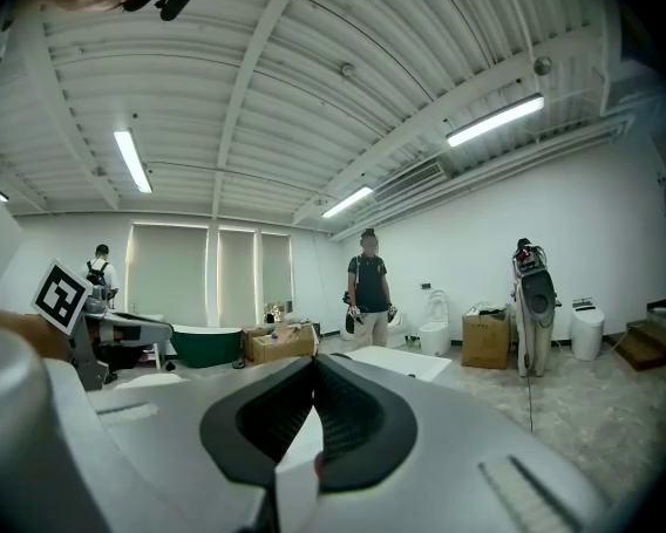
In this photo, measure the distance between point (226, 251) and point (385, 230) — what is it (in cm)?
310.5

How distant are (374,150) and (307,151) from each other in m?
0.788

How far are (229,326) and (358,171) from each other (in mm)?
3261

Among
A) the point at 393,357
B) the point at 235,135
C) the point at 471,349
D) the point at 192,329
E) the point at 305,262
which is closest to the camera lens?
the point at 393,357

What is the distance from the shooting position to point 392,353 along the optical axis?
1.238 meters

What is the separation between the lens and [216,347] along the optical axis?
2078 millimetres

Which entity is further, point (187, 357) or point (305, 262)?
point (305, 262)

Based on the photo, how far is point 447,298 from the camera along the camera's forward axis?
2537 millimetres

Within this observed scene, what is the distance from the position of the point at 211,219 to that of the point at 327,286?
9.124 ft

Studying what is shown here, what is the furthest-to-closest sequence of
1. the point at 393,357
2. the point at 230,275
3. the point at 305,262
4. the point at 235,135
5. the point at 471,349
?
the point at 305,262
the point at 230,275
the point at 471,349
the point at 235,135
the point at 393,357

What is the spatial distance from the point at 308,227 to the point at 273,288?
59.04 inches

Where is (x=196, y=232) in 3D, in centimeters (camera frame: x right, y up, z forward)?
(-246.8, 63.9, 267.3)

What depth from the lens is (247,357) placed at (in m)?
2.332

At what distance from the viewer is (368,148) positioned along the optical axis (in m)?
1.930

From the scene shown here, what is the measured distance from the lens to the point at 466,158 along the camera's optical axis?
6.639ft

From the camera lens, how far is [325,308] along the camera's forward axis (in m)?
3.891

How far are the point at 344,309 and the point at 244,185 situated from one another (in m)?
3.282

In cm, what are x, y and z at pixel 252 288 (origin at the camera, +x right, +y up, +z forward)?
(-153.3, -42.6, 316.9)

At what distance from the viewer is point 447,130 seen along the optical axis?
1.601 m

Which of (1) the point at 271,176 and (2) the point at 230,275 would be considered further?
(2) the point at 230,275

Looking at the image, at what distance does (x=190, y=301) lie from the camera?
2.469 m

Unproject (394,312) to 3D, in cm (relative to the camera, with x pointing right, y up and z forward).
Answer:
(66.0, -48.3, 182.3)

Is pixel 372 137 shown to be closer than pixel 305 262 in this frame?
Yes
